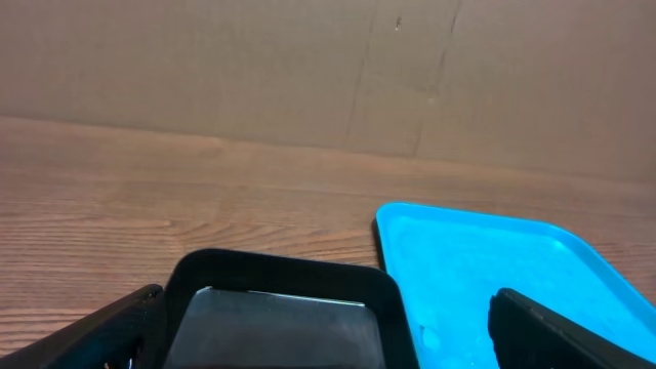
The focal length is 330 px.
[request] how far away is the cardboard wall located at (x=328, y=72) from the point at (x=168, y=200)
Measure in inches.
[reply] 13.0
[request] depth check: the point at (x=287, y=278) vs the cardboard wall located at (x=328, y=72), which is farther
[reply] cardboard wall located at (x=328, y=72)
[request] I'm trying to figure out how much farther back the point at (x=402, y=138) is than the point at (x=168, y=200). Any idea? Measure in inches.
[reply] 9.6
